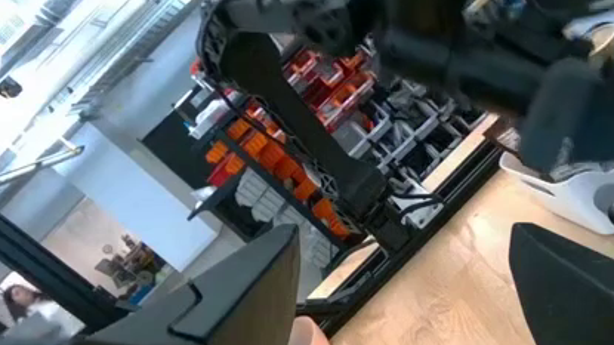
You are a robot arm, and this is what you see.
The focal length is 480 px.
* **nearer of the spot at pixel 116,5 and the spot at pixel 305,240:** the spot at pixel 305,240
* **3D distance between the spot at pixel 116,5 and the spot at pixel 167,339:** 486.0 cm
* **the spot at pixel 491,98 camera depth:** 29.2 cm
